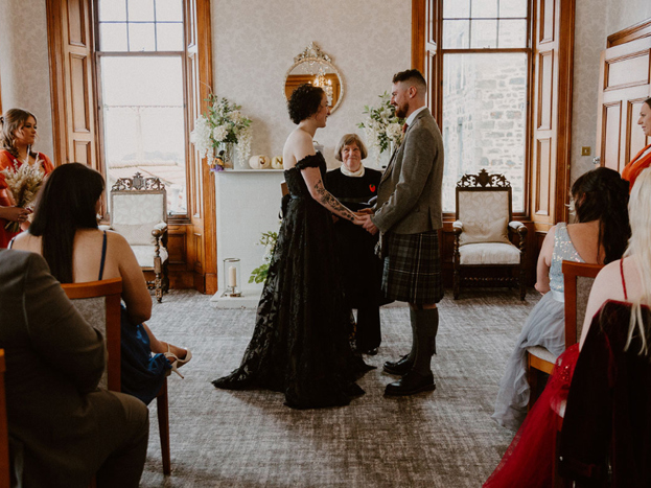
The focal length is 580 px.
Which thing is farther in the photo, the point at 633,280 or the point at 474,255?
the point at 474,255

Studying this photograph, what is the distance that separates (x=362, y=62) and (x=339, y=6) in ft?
1.99

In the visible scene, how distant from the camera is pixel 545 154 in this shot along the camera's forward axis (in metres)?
6.28

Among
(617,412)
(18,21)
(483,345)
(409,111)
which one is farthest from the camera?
(18,21)

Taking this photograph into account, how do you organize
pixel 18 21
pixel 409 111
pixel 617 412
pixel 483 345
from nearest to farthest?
pixel 617 412 < pixel 409 111 < pixel 483 345 < pixel 18 21

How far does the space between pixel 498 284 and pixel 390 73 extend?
2.47m

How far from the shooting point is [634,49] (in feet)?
17.0

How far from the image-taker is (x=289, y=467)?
2.44 meters

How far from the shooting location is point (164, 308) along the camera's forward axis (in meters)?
5.48

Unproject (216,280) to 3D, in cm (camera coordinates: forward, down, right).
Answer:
(620, 39, -115)

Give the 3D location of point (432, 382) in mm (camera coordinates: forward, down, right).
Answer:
(3299, 789, 605)

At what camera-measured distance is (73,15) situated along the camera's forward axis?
622 centimetres

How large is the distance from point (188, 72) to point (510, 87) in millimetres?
3564

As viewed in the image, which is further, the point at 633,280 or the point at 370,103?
the point at 370,103

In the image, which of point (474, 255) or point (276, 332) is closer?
point (276, 332)

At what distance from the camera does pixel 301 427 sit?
9.28ft

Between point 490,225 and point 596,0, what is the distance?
100 inches

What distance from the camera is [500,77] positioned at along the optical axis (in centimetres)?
649

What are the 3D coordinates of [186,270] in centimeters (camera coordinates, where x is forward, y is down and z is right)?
(648, 29, -154)

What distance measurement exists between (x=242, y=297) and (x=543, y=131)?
12.0ft

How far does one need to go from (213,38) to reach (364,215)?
11.7 ft

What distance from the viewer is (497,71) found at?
6.48 m

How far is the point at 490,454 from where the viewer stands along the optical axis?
2.54 metres
